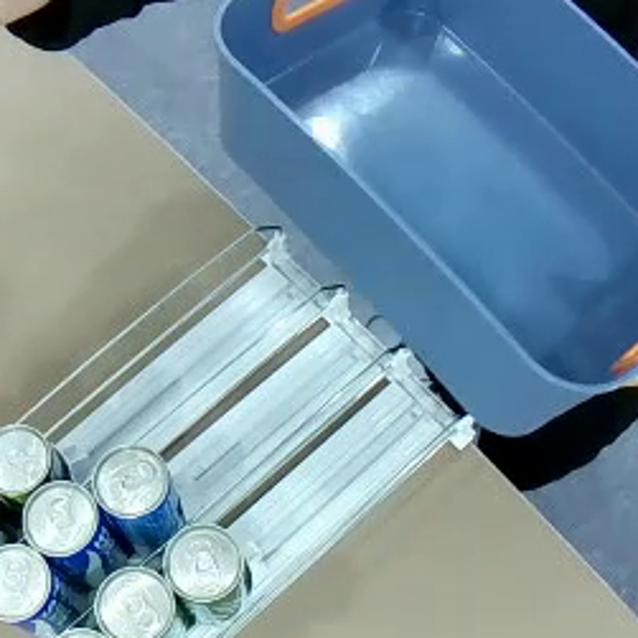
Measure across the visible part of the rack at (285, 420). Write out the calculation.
Actual span ≈ 25.9 cm
Opposite edges: (90, 359), (293, 580)
Span in pixels = √((293 - 90)² + (580 - 359)²) = 300 px
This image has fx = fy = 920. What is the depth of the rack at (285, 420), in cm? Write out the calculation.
Depth = focal length · actual span / span in pixels = 920 · 25.9 / 300 = 79.4 cm
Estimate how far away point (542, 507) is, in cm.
171.5
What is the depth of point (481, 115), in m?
0.567
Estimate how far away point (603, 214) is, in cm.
54.6
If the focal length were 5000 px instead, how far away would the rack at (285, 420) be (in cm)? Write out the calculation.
Depth = focal length · actual span / span in pixels = 5000 · 25.9 / 300 = 431.7 cm
